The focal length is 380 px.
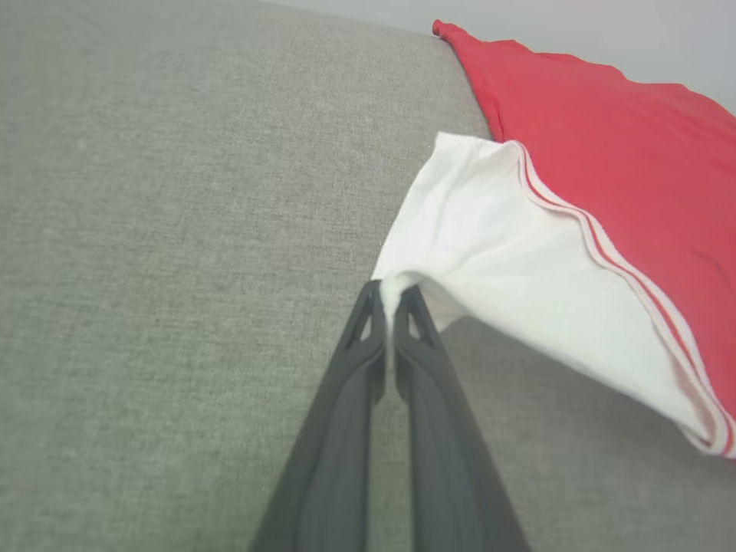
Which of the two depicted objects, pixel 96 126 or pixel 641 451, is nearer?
pixel 641 451

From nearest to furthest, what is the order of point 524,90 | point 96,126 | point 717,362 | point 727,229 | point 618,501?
point 618,501 → point 717,362 → point 96,126 → point 727,229 → point 524,90

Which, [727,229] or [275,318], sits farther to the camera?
[727,229]

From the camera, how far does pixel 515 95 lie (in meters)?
0.274

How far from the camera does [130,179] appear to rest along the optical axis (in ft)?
0.593

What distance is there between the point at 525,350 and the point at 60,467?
0.170 m

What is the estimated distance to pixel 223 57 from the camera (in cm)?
25.5

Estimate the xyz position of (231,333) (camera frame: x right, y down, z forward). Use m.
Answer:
(-0.051, 0.022, 0.146)

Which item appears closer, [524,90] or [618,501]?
[618,501]

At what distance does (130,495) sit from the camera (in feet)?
0.391

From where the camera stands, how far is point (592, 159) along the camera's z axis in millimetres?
242

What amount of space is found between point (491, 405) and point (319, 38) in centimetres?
30.2

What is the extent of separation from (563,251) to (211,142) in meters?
0.192

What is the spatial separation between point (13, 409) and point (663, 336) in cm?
26.1

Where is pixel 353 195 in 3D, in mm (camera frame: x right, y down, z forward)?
(-7, -41, 191)

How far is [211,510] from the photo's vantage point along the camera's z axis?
11.9cm

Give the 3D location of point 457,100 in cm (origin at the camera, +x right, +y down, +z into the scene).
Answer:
(6.6, -13.0, 26.4)

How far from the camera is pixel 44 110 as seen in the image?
0.669ft

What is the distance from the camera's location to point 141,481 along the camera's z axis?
121 millimetres

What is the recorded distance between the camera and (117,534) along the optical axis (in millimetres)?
114

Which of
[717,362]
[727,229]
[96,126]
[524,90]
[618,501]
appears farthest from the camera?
[524,90]

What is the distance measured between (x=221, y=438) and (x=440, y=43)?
367mm

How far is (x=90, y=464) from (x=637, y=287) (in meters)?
0.239
